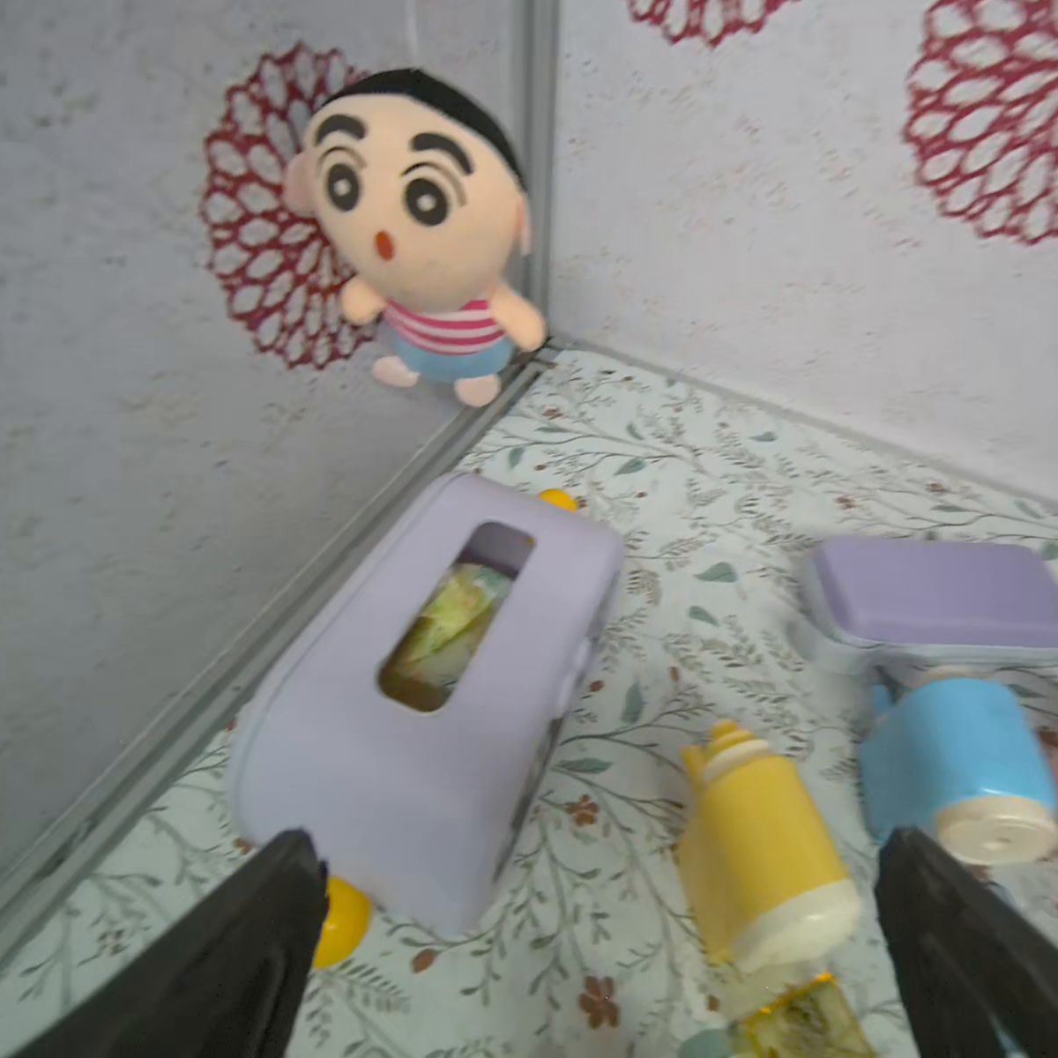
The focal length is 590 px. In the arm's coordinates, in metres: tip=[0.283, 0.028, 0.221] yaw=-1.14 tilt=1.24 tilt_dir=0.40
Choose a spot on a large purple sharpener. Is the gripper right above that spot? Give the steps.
Large purple sharpener: at (412, 696)
Where the gripper would land: (565, 1030)
Gap right in the picture ≈ -0.071 m
Gap up in the picture ≈ 0.091 m
Picture right, in the arm's axes = (cos(yaw), sin(yaw)) = (cos(-1.14), sin(-1.14)) = (0.418, -0.909)
Picture up, in the arm's axes = (-sin(yaw), cos(yaw)) = (0.909, 0.418)
Move = gap right × picture right + gap up × picture up = -0.071 × (0.418, -0.909) + 0.091 × (0.909, 0.418) = (0.053, 0.103) m
New position = tip + move = (0.283, 0.028) + (0.053, 0.103) = (0.336, 0.131) m
Length of the move = √(0.053² + 0.103²) = 0.116 m
Lined up (within 0.02 m)? 0.116 ≥ 0.02, so no
